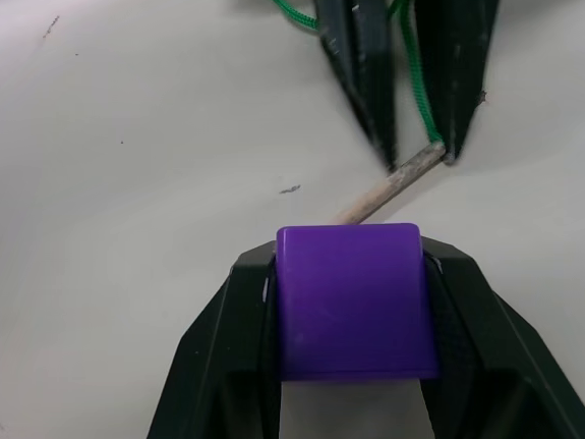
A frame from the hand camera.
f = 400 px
Q1. Can you tell how far pixel (324, 312) is from the camera (inches)? No need to be exact.
A1. 3 inches

Q2. Say which is nearer to the lens: pixel (285, 368) or pixel (356, 126).
A2. Pixel (285, 368)

Q3. How far into the scene is pixel (304, 227), counting from the camera (inches)? No need to be exact.
A3. 3 inches

Q4. How far away from the viewer does pixel (365, 344) sit (inches)? No need to be exact.
A4. 3 inches

Q5. how far away is pixel (352, 280) from the camera in this shot
(in inches) No need to be exact.
A5. 3 inches

